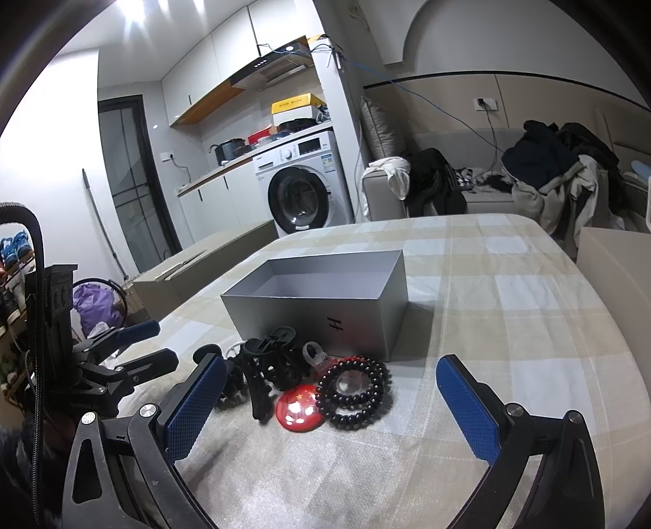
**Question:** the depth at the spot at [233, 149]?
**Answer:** ~68in

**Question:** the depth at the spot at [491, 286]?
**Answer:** ~10in

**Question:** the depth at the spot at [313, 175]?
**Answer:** ~53in

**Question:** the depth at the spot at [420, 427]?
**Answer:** ~6in

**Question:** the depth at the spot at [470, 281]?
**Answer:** ~11in

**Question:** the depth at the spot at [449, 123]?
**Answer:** ~55in

